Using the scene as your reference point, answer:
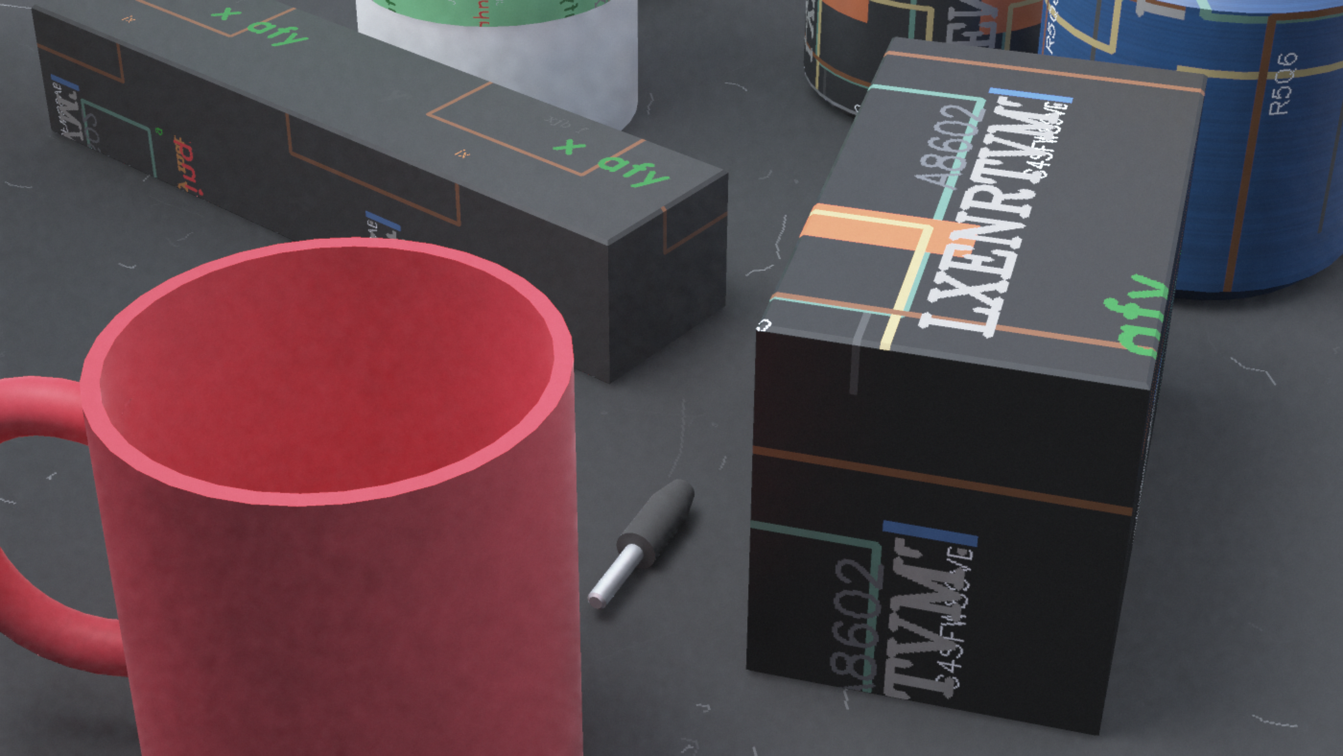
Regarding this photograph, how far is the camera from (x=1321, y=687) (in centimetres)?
41.9

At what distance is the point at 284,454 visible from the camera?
403mm

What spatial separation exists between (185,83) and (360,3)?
0.190ft

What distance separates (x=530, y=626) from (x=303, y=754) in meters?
0.041

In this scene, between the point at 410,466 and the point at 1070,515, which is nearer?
the point at 1070,515

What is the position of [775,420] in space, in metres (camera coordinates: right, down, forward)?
(0.018, 0.007, 0.389)

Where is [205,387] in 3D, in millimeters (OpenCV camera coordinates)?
(-80, 2, 385)

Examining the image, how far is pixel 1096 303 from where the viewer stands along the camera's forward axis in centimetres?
38.6

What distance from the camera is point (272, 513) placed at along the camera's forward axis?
322 mm

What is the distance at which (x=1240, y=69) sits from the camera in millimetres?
495

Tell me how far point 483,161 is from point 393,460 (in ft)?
0.406

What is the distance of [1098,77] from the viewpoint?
0.460 meters

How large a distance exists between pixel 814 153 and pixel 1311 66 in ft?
0.474

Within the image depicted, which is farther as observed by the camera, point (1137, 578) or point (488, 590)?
point (1137, 578)

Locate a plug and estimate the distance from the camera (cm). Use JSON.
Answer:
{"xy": [646, 537], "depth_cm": 44.4}

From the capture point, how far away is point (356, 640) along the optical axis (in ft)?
1.102

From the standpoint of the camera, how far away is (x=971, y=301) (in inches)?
15.20
